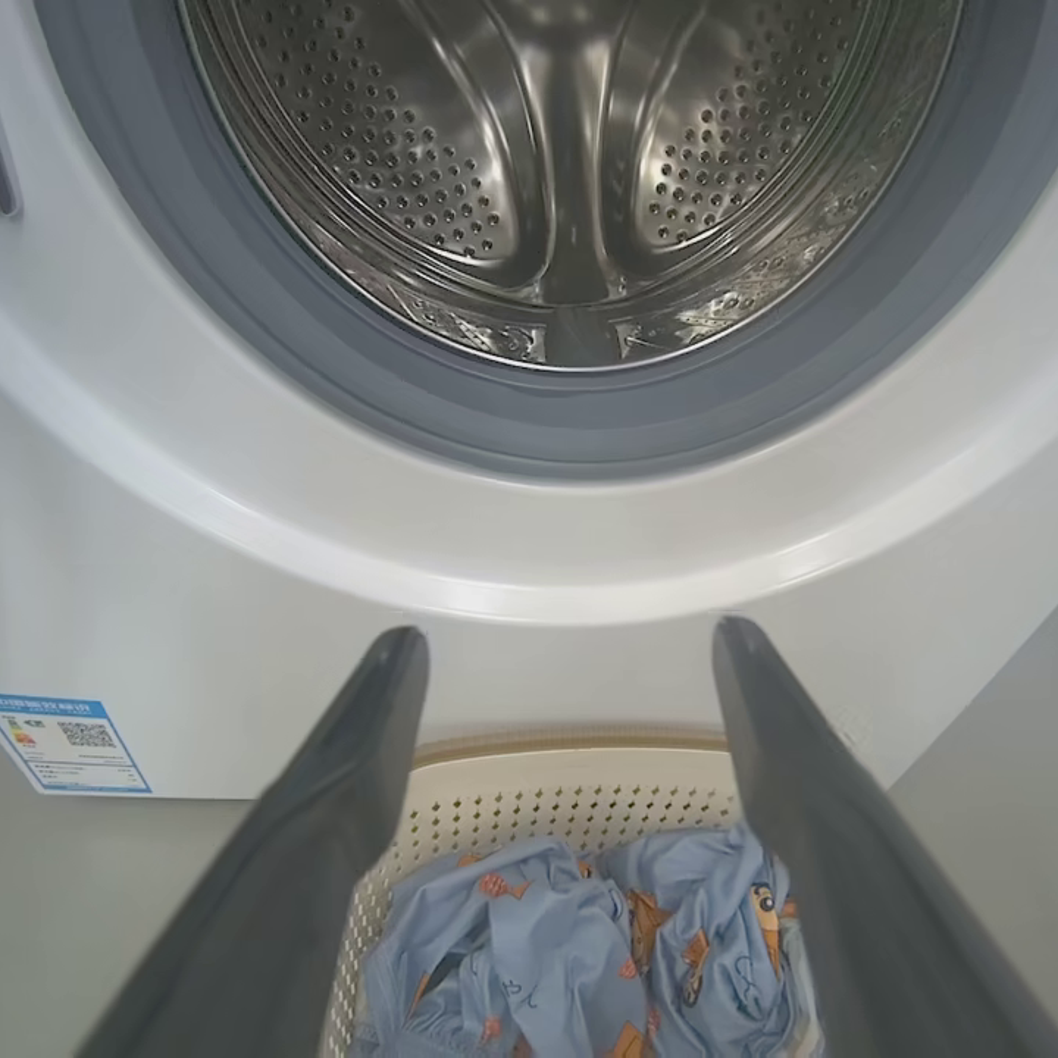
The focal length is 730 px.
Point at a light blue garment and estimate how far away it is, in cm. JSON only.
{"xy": [509, 927], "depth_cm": 33.6}
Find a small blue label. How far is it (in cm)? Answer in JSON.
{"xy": [58, 729], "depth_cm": 38.7}
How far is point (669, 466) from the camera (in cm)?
32.1
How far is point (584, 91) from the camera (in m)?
0.477
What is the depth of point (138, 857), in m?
0.439
